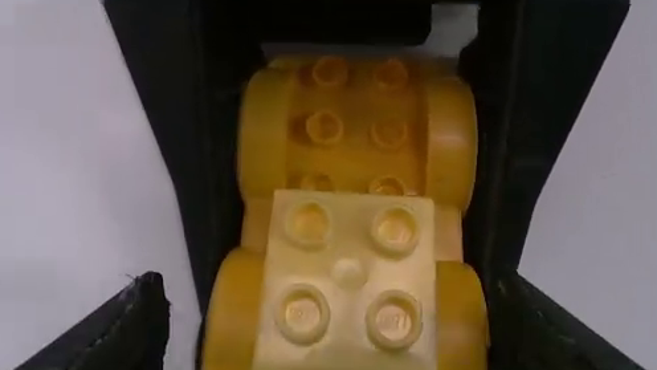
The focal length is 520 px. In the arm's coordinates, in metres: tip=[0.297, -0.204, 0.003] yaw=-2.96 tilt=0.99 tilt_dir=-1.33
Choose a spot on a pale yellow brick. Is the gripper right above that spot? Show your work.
Pale yellow brick: pixel (345, 256)
Where the gripper would land: (325, 303)
Offset right in the image ≈ 0.003 m
Offset up in the image ≈ 0.008 m
Image right, in the arm's axes = (cos(yaw), sin(yaw)) = (cos(-2.96), sin(-2.96)) = (-0.984, -0.181)
Image up, in the arm's axes = (-sin(yaw), cos(yaw)) = (0.181, -0.984)
Move = offset right × image right + offset up × image up = 0.003 × (-0.984, -0.181) + 0.008 × (0.181, -0.984) = (-0.002, -0.008) m
Target = tip + move = (0.297, -0.204) + (-0.002, -0.008) = (0.295, -0.212) m
Length of the move = √((-0.002)² + (-0.008)²) = 0.008 m
Lined up (within 0.02 m)? 0.008 < 0.02, so yes
